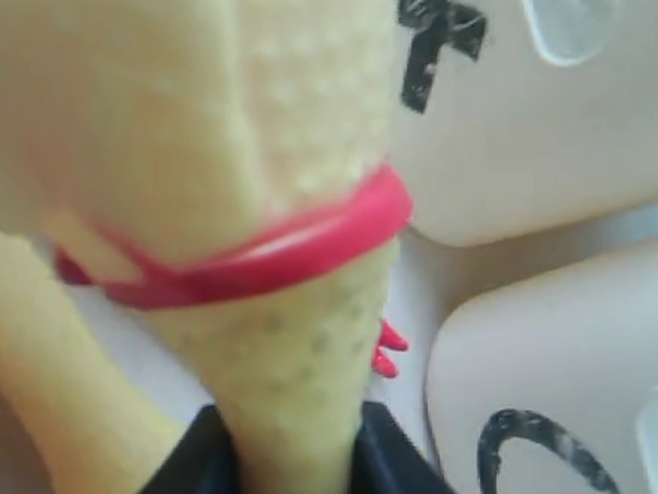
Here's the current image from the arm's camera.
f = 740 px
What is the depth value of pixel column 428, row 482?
8.9cm
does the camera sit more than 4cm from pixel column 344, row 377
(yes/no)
Yes
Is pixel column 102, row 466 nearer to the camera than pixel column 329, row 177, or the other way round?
Pixel column 329, row 177
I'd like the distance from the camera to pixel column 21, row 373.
17.7cm
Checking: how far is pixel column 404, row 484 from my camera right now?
8.9cm
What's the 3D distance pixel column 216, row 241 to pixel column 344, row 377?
2.6cm
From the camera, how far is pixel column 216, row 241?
7.5cm
